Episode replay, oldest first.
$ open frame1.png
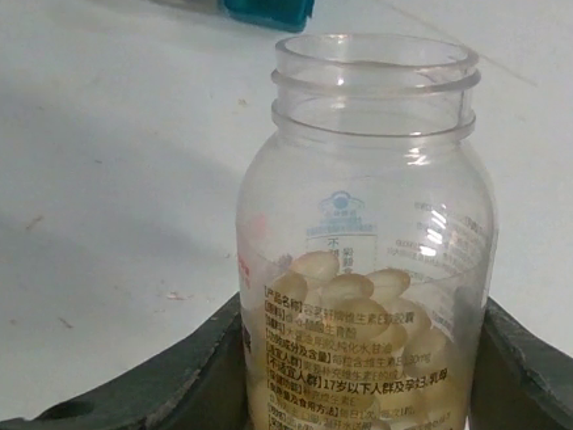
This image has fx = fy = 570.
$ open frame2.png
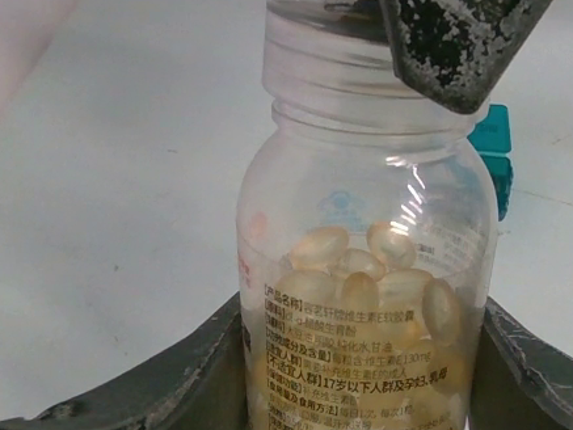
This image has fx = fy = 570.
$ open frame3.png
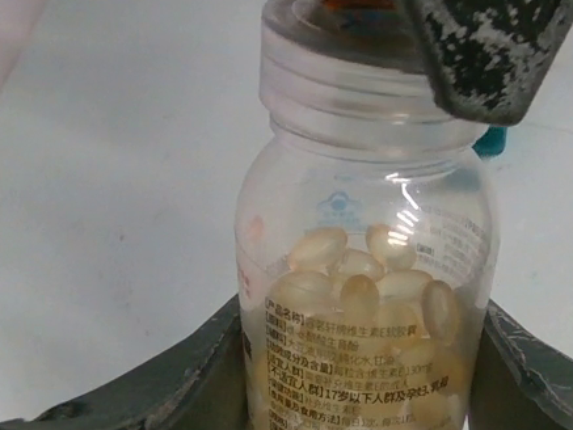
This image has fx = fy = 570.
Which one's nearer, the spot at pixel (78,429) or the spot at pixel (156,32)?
spot at pixel (78,429)
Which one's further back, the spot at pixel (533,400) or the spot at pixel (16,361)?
spot at pixel (16,361)
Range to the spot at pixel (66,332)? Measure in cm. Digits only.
46.0
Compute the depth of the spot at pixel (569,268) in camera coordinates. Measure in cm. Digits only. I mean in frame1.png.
20.8
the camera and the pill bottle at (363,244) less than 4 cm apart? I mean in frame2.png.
No.
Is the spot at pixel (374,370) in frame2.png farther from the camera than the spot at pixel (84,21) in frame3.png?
No.
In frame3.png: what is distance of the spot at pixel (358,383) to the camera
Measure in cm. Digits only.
9.8
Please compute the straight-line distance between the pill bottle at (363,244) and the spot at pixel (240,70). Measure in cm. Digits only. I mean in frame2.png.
42.4
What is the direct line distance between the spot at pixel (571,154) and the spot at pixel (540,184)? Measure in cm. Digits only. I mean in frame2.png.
2.7
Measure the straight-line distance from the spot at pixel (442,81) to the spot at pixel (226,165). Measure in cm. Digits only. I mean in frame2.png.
38.6
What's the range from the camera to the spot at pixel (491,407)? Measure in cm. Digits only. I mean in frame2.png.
10.2
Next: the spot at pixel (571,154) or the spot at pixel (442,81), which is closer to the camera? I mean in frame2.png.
spot at pixel (442,81)
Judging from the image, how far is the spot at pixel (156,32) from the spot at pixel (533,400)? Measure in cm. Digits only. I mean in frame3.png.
51.0
